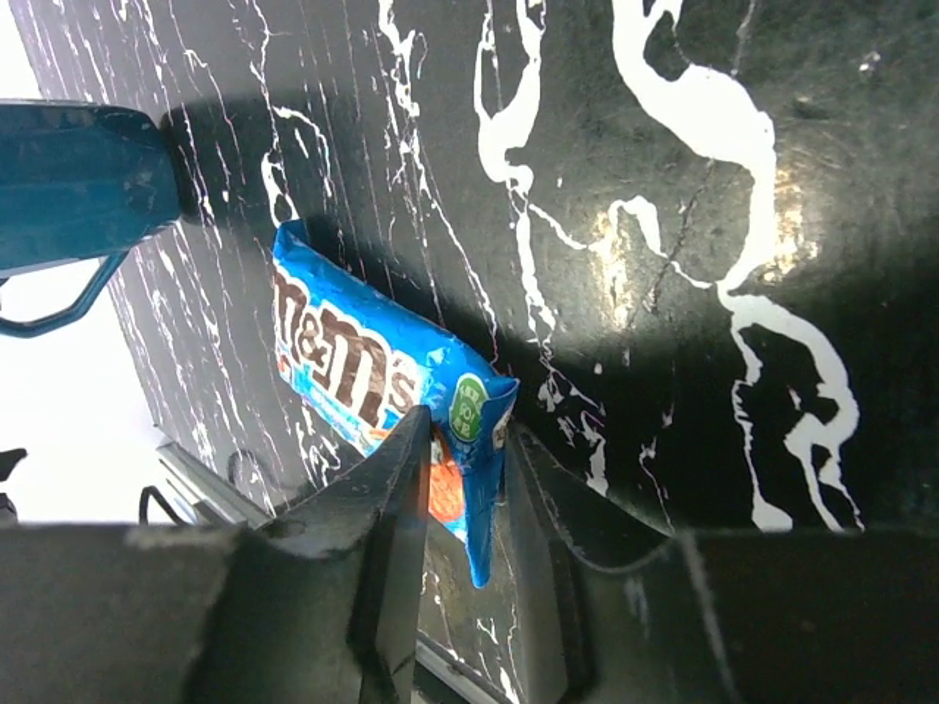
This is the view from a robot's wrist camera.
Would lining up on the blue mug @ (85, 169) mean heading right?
No
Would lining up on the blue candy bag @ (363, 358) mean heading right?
No
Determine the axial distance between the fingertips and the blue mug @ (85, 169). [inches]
6.4in in the pointing direction.
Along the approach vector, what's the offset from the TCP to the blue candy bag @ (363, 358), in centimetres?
Around 2.7cm to go.
